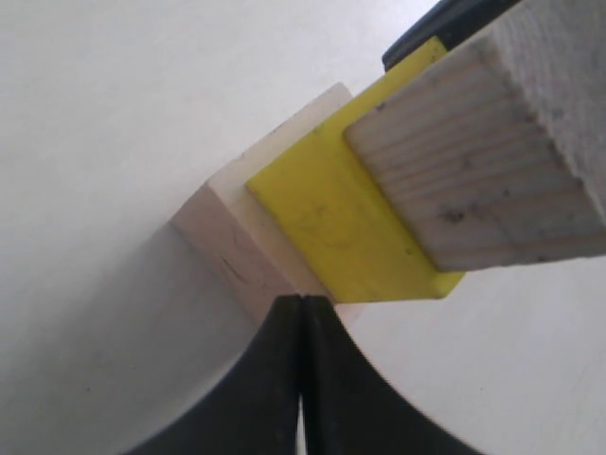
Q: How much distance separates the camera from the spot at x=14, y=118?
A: 21.8 cm
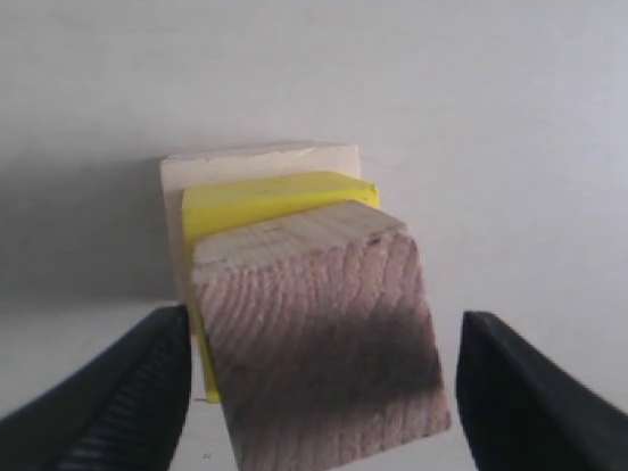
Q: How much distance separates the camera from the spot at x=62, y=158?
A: 28.0 cm
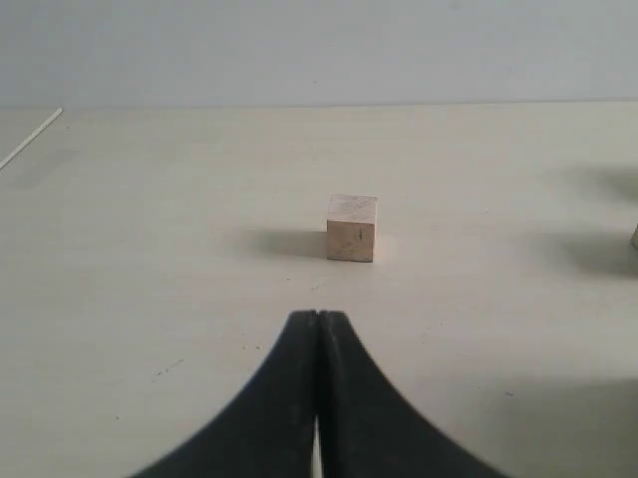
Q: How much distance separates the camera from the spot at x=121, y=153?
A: 56.1 cm
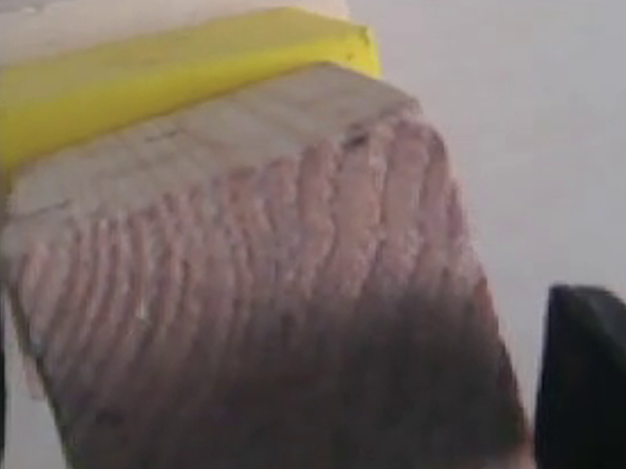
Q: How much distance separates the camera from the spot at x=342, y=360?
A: 12.3 cm
